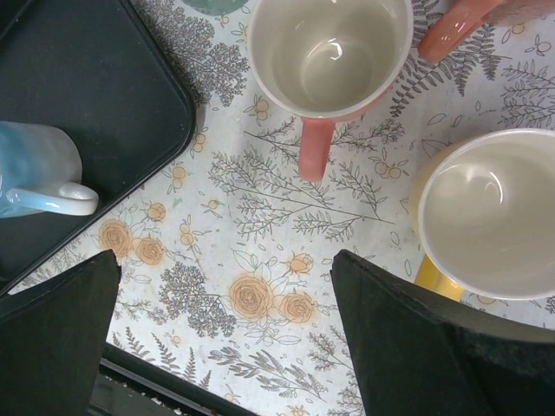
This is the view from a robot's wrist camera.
Splitting the photo down the middle, which half would be safe to throw away if the part of the black tray seen at [55, 62] is needed, right or left?
A) right
B) left
A

Taking the gripper as zero, is the pink mug seen at [464, 21]'s sideways error toward the camera's right or left?
A) left
B) right
B

If the photo were flipped upside down, which of the pink mug seen at [464, 21] or the yellow mug seen at [499, 195] would end up nearer the bottom edge?
A) the yellow mug
B) the pink mug
B

